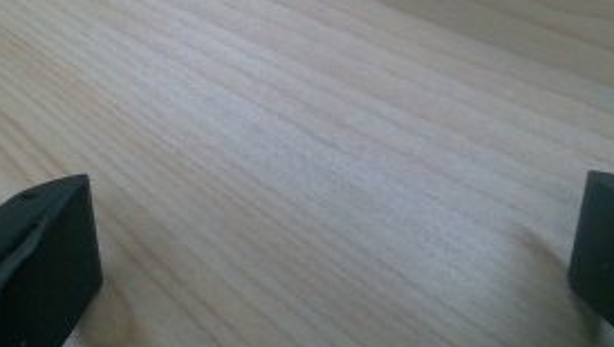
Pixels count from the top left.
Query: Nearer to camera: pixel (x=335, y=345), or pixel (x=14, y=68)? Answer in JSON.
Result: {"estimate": "pixel (x=335, y=345)"}
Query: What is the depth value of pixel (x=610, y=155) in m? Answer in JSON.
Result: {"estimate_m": 0.135}
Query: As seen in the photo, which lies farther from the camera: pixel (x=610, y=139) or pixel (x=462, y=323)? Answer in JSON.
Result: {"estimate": "pixel (x=610, y=139)"}
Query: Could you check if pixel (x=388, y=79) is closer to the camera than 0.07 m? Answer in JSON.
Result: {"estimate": false}
